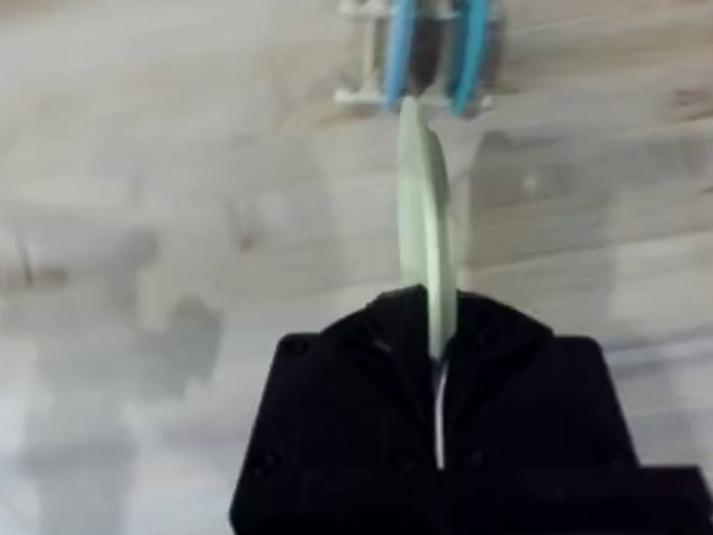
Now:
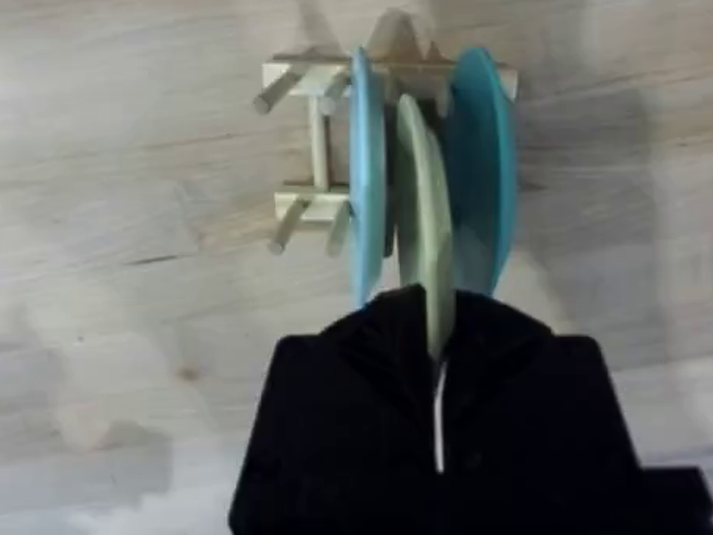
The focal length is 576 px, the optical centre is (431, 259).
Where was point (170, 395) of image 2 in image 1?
[231, 262]
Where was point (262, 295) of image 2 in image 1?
[315, 172]
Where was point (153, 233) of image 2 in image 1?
[246, 120]
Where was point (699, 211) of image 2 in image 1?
[633, 112]
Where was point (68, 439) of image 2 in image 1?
[139, 304]
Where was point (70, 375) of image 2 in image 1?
[157, 240]
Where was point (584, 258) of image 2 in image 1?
[553, 148]
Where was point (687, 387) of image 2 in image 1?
[645, 268]
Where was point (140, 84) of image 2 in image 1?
[259, 16]
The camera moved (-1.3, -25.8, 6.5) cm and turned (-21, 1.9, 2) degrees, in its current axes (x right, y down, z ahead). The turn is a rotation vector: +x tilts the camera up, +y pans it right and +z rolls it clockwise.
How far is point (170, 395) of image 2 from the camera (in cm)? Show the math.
In image 1: (231, 262)
Lens distortion: small
With the camera's turn undone = (231, 262) rotated by (21, -1.9, -2) degrees = (191, 48)
Disparity in y = 48 - 395 = -347 px
Pixels from centre = 48 - 259 = -211 px
Depth = (focal length · move down - pixels from centre · move ahead) / disparity = (576 · (-25.8) - (-211) · 6.5) / (-347) = (-14860.8 - (-1371.5)) / (-347) = -13489.3 / (-347) = 38.9 cm
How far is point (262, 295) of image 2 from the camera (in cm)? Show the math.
In image 1: (315, 172)
Lens distortion: small
With the camera's turn undone = (315, 172) rotated by (21, -1.9, -2) degrees = (270, -64)
Disparity in y = -64 - 295 = -359 px
Pixels from centre = -64 - 259 = -323 px
Depth = (focal length · move down - pixels from centre · move ahead) / disparity = (576 · (-25.8) - (-323) · 6.5) / (-359) = (-14860.8 - (-2099.5)) / (-359) = -12761.3 / (-359) = 35.5 cm
